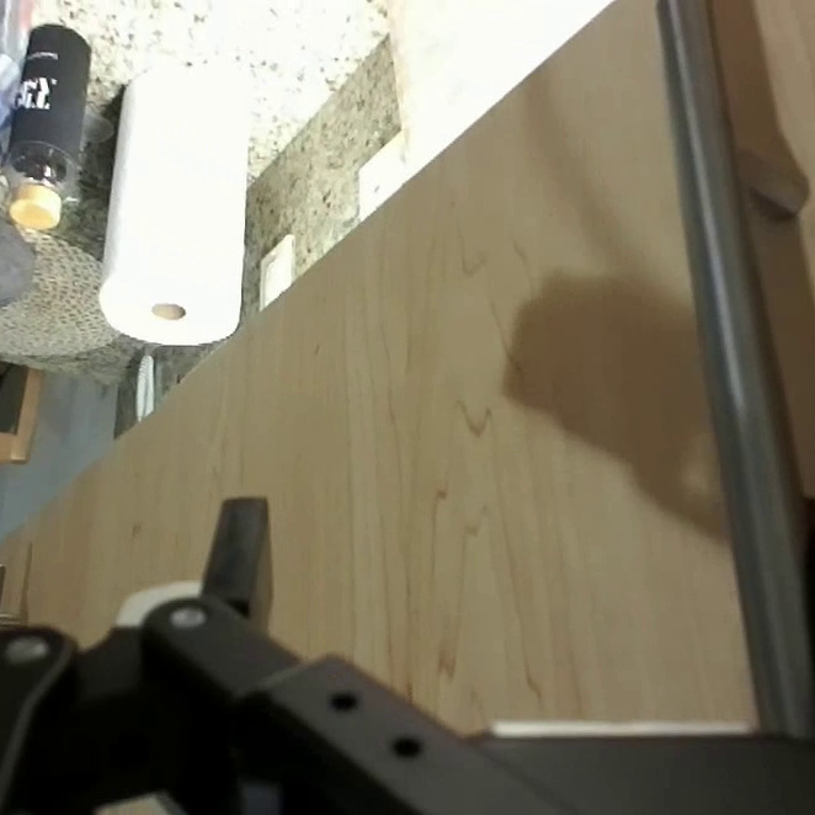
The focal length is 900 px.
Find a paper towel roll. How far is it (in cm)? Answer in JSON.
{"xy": [179, 192], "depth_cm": 101.0}
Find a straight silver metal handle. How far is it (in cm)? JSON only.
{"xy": [765, 500], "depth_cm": 13.5}
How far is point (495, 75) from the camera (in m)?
0.74
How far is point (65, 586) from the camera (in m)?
0.59
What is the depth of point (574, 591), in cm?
21.8
